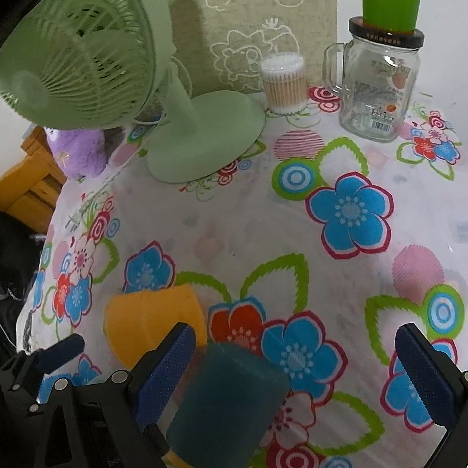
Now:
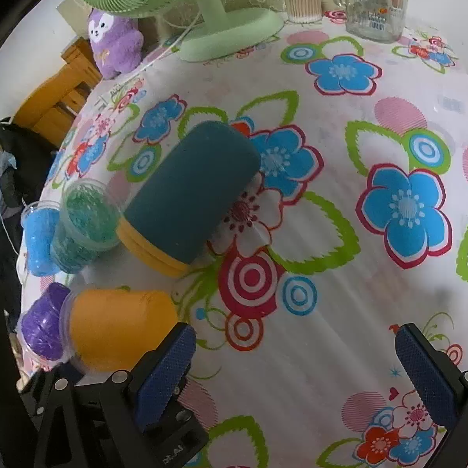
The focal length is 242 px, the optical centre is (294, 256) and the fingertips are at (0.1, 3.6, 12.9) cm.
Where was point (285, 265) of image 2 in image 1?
[324, 453]
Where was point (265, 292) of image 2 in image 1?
out of view
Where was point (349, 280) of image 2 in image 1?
[376, 453]
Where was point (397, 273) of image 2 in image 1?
[414, 438]
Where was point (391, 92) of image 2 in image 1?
[407, 238]
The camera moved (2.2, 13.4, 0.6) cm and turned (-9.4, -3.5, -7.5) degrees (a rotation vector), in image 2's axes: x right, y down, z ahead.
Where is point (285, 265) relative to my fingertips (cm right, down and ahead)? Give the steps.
Same point in image 1: (324, 453)
Lens distortion: too large to triangulate
Estimated depth ≈ 17.1 cm
Right of the camera = (x − centre x) × depth / focal length = (285 − 294) × 17.1 / 242 = -0.6 cm
Down from the camera = (y − centre y) × depth / focal length = (265 − 256) × 17.1 / 242 = 0.6 cm
Offset = (right, down, depth) − fingertips = (-0.6, 0.6, 17.1) − (0.1, 3.6, 12.9) = (-0.7, -3.0, 4.2) cm
Would closing now pinch that exact spot? no
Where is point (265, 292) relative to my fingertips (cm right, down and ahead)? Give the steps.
Same point in image 1: out of view, so can't triangulate
Estimated depth ≈ 17.0 cm
Right of the camera = (x − centre x) × depth / focal length = (265 − 294) × 17.0 / 242 = -2.0 cm
Down from the camera = (y − centre y) × depth / focal length = (292 − 256) × 17.0 / 242 = 2.5 cm
Offset = (right, down, depth) − fingertips = (-2.0, 2.5, 17.0) − (0.1, 3.6, 12.9) = (-2.1, -1.1, 4.1) cm
Would closing now pinch that exact spot? no
